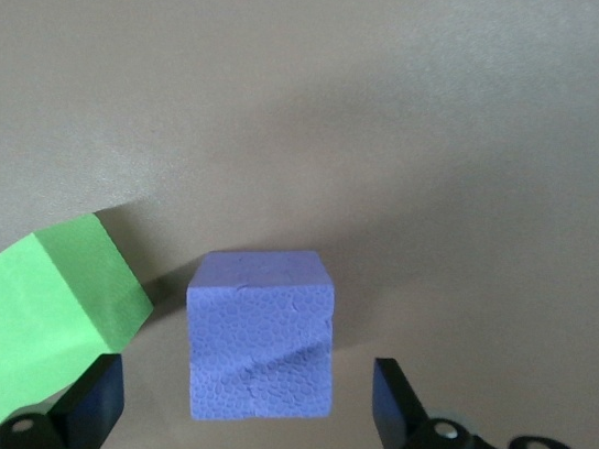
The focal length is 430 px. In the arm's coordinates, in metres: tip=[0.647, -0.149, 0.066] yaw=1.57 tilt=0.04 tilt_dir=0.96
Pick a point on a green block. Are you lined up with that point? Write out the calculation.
Green block: at (21, 326)
Spot straight below the gripper: (249, 368)
Error right in the picture ≈ -0.090 m
Error up in the picture ≈ 0.021 m
Picture right, in the arm's axes = (cos(yaw), sin(yaw)) = (cos(1.57), sin(1.57)) = (0.001, 1.000)
Picture up, in the arm's axes = (-sin(yaw), cos(yaw)) = (-1.000, 0.001)
Move = error right × picture right + error up × picture up = -0.090 × (0.001, 1.000) + 0.021 × (-1.000, 0.001) = (-0.021, -0.090) m
New position = tip + move = (0.647, -0.149) + (-0.021, -0.090) = (0.626, -0.239) m
Distance to move = √((-0.021)² + (-0.090)²) = 0.092 m
Lined up (within 0.02 m)? 0.092 ≥ 0.02, so no
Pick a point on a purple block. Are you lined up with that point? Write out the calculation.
Purple block: at (258, 306)
Spot straight below the gripper: (249, 368)
Error right in the picture ≈ 0.005 m
Error up in the picture ≈ 0.026 m
Picture right, in the arm's axes = (cos(yaw), sin(yaw)) = (cos(1.57), sin(1.57)) = (0.001, 1.000)
Picture up, in the arm's axes = (-sin(yaw), cos(yaw)) = (-1.000, 0.001)
Move = error right × picture right + error up × picture up = 0.005 × (0.001, 1.000) + 0.026 × (-1.000, 0.001) = (-0.026, 0.005) m
New position = tip + move = (0.647, -0.149) + (-0.026, 0.005) = (0.621, -0.144) m
Distance to move = √((-0.026)² + 0.005²) = 0.026 m
Lined up (within 0.02 m)? 0.026 ≥ 0.02, so no
